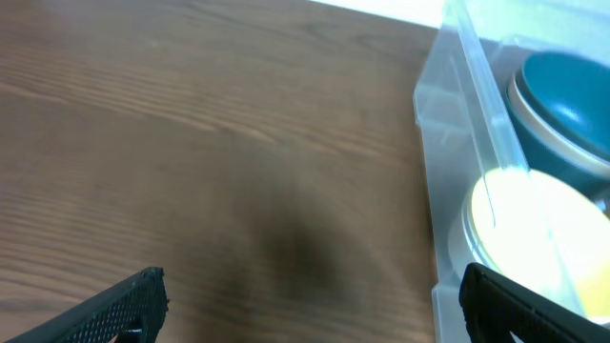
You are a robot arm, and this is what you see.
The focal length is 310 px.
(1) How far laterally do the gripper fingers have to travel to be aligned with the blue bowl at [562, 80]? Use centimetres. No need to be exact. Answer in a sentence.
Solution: The arm's lateral step to align the jaws with the blue bowl at [562, 80] is 30 centimetres to the right.
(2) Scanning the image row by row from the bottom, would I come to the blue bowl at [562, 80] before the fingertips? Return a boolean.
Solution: False.
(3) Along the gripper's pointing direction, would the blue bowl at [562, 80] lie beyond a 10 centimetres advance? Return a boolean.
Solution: True
